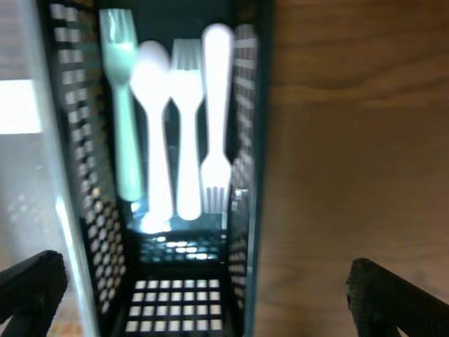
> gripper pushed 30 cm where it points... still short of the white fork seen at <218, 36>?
no
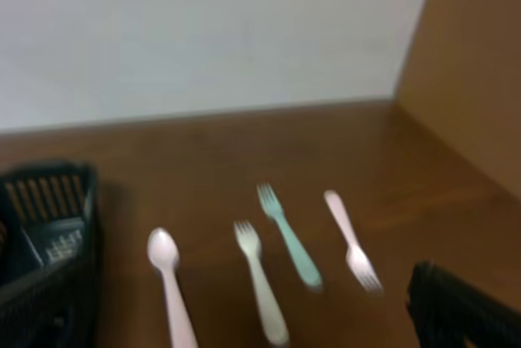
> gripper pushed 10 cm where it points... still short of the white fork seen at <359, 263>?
yes
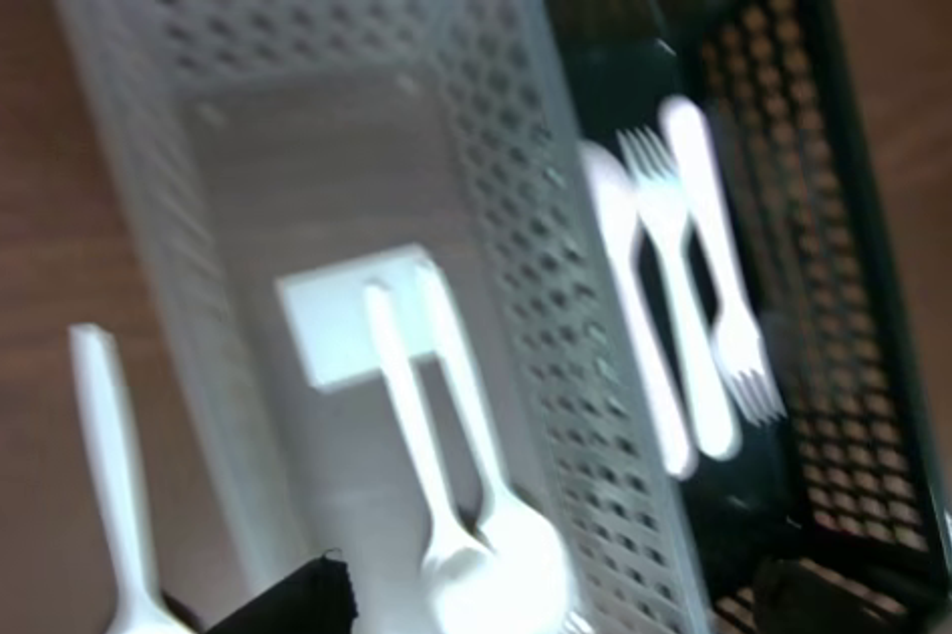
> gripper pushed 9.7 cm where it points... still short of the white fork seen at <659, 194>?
yes
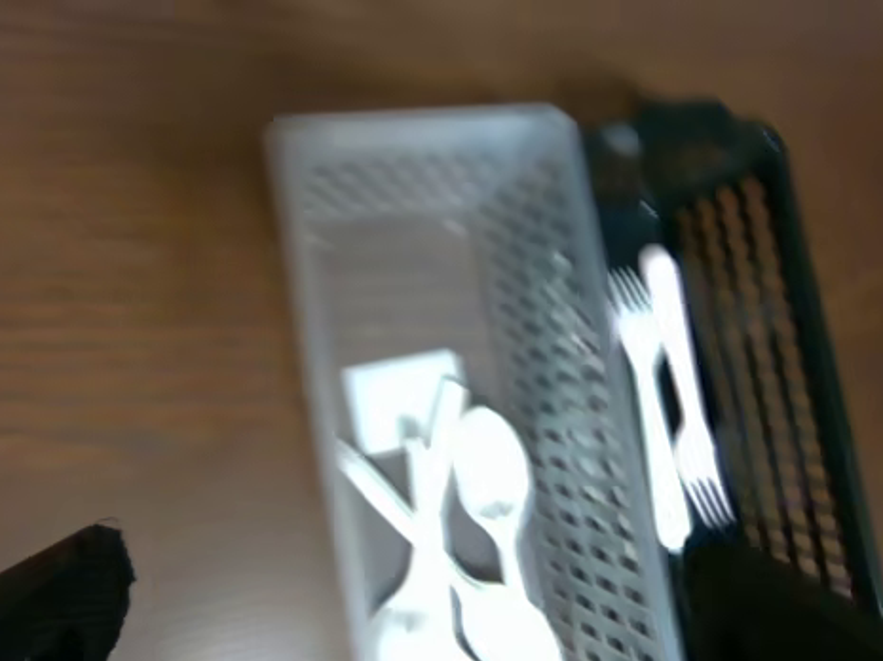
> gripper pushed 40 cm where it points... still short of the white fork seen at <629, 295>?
no
